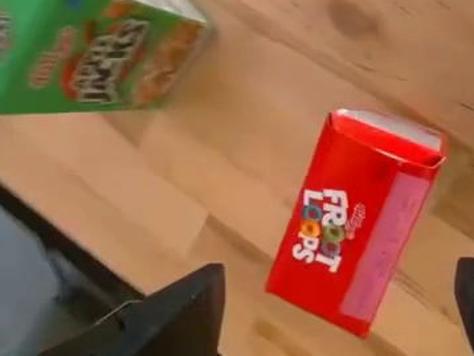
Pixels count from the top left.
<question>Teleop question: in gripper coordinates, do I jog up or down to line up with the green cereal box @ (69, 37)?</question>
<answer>Shift up.</answer>
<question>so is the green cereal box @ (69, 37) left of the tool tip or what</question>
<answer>Yes.</answer>
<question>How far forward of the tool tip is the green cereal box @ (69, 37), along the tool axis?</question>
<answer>I'd say 10.6 cm.</answer>
